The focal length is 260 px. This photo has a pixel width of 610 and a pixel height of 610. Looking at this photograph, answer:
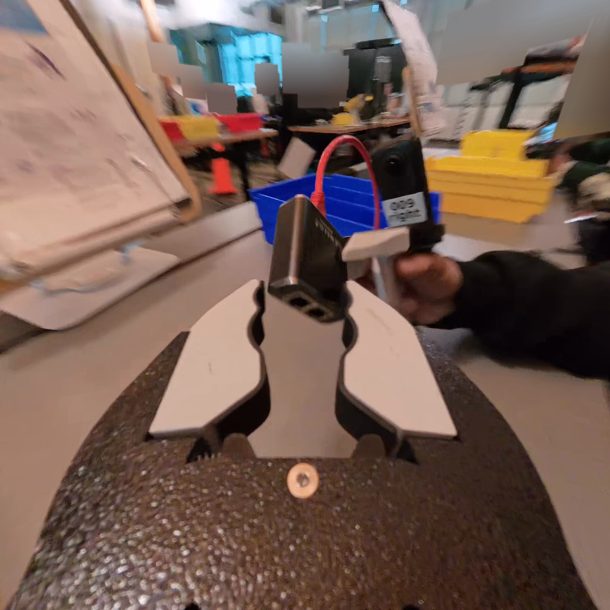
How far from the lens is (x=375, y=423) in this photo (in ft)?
0.214

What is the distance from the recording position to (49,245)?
29.1 cm

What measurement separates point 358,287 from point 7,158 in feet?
1.359

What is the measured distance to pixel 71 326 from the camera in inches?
13.96

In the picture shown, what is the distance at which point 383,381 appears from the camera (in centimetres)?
7.3

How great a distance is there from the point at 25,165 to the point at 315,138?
11.602 feet

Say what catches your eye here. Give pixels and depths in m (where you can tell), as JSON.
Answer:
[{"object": "leaning board", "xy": [66, 148], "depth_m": 0.318}, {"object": "cord", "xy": [333, 145]}, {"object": "blue bin", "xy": [349, 204], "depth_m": 0.579}, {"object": "black switch", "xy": [307, 260], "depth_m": 0.131}, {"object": "grey table", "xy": [82, 379], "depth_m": 0.285}]

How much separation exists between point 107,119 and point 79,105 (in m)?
0.030

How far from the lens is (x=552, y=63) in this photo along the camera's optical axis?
178.9 cm

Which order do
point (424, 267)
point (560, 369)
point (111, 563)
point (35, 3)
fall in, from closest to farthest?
point (111, 563), point (424, 267), point (560, 369), point (35, 3)

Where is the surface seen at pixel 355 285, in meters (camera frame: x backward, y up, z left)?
(-0.119, 0.009, -0.023)

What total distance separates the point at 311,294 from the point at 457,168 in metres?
0.862

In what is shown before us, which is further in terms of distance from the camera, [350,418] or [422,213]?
[422,213]

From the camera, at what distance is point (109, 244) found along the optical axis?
332 millimetres

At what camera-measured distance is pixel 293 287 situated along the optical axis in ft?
0.407

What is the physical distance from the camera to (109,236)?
0.328 meters

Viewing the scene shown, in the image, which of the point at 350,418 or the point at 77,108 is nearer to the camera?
the point at 350,418

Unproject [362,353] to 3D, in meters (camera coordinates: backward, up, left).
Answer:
(-0.083, -0.016, -0.018)
